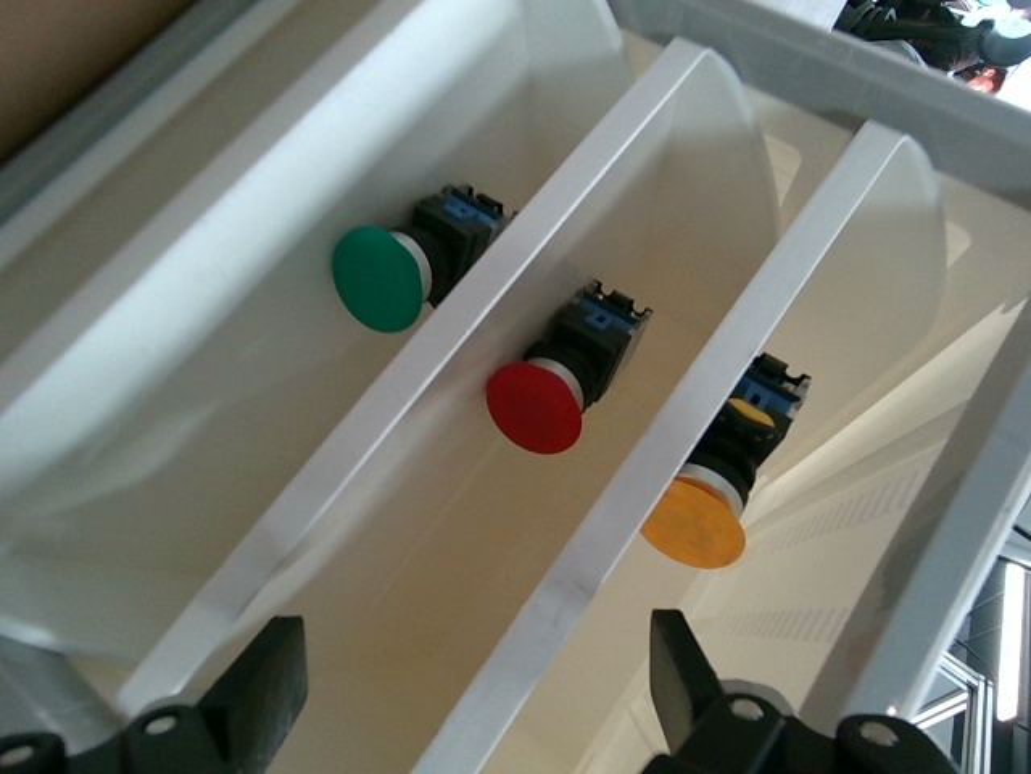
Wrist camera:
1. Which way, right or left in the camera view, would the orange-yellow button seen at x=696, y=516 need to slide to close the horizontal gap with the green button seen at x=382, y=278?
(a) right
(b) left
(b) left
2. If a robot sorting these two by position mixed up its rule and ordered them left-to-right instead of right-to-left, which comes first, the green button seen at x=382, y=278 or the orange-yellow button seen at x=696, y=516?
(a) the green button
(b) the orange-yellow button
(a) the green button
